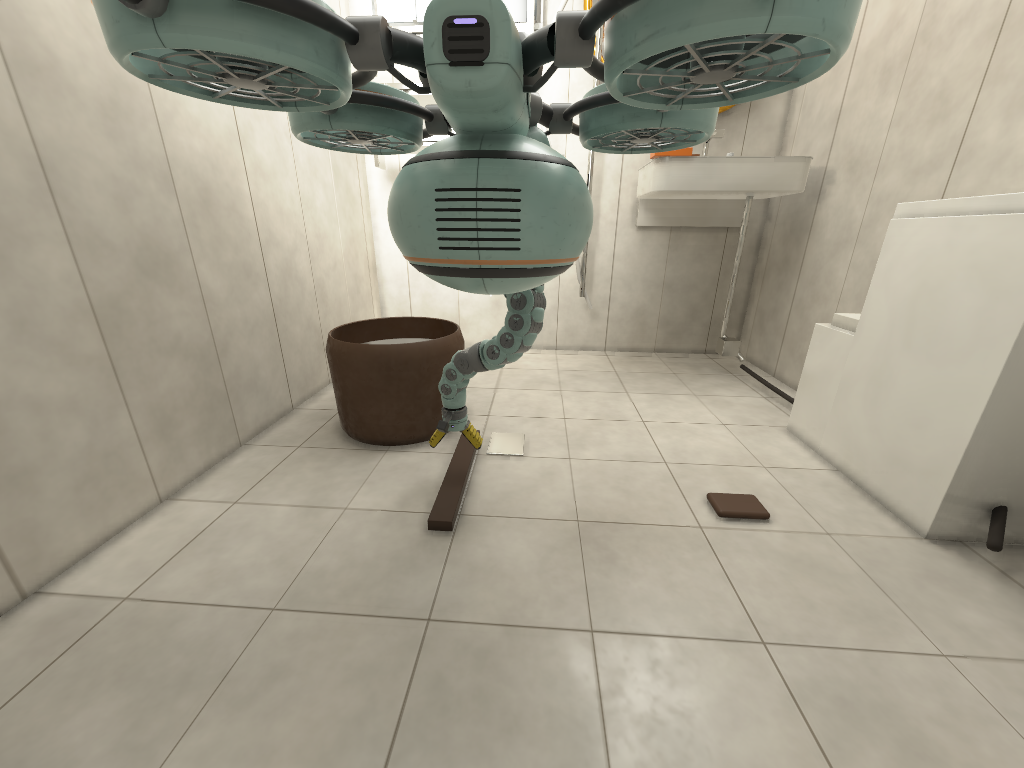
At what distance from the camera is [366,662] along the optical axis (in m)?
0.672

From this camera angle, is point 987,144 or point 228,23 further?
point 987,144

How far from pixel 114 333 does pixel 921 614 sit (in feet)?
5.886

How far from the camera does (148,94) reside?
989 millimetres

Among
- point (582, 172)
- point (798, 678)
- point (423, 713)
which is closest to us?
point (423, 713)

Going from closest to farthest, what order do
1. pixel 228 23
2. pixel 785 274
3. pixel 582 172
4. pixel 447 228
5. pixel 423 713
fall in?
pixel 228 23, pixel 447 228, pixel 423 713, pixel 785 274, pixel 582 172

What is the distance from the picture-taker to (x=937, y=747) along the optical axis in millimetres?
567

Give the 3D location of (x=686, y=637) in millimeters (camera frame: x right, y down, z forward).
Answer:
(312, 453, 719)

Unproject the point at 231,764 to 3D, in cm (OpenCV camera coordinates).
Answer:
(-37.8, 51.2, 54.2)

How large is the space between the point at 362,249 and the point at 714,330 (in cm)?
207.5

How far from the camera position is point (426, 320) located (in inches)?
64.57

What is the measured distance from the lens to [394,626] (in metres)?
0.734

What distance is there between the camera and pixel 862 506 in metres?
1.073

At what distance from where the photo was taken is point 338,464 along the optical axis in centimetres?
124.4

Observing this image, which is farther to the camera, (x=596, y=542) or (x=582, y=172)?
(x=582, y=172)

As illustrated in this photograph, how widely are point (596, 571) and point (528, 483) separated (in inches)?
13.68

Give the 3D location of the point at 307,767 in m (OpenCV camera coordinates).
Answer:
(-0.274, 0.514, 0.539)

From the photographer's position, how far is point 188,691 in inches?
24.68

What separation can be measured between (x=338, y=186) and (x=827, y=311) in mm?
2256

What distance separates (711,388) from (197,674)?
1.960m

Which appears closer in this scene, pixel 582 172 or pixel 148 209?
pixel 148 209

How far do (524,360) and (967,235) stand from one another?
169.3 centimetres

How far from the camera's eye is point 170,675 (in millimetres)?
649
